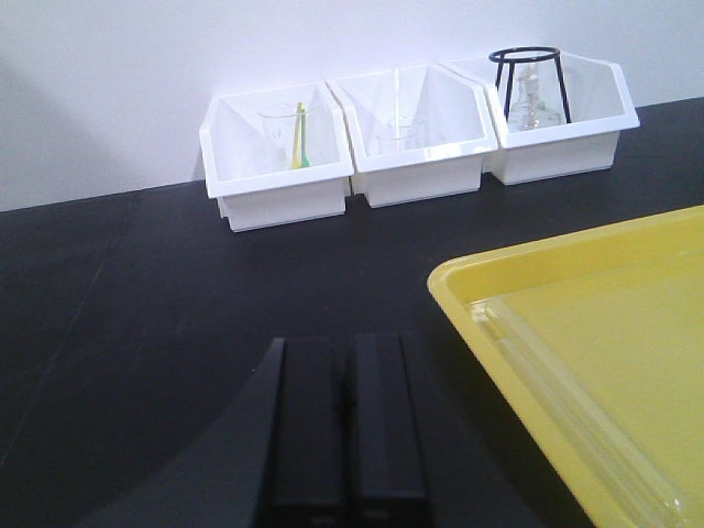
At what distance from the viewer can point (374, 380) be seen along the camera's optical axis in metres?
0.096

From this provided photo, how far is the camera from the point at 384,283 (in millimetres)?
476

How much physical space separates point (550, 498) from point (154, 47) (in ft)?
2.212

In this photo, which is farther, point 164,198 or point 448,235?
point 164,198

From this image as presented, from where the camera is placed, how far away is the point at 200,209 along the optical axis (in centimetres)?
68.5

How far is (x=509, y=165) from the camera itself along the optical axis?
2.023ft

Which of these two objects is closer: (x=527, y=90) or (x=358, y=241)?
(x=358, y=241)

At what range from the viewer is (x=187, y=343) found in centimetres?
43.2

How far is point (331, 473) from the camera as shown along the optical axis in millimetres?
77

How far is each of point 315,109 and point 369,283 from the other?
266 millimetres

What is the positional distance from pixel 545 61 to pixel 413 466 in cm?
65.9

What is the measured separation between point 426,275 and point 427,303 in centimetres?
4.4

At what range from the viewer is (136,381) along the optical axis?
0.398 m

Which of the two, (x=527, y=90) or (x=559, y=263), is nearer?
(x=559, y=263)

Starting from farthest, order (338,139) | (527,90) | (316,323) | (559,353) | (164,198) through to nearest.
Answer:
(164,198), (527,90), (338,139), (316,323), (559,353)

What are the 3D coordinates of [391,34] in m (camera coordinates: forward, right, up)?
(0.744, 0.067, 0.282)

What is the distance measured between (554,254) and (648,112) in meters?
0.517

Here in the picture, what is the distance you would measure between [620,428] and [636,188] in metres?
0.356

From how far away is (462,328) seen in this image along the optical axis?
35.5 centimetres

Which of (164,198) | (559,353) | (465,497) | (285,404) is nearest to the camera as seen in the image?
(465,497)

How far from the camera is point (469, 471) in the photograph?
76mm

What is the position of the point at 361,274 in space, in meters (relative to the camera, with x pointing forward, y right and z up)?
(0.495, 0.018, -0.031)

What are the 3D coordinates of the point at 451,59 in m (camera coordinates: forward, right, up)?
(0.772, 0.155, 0.256)
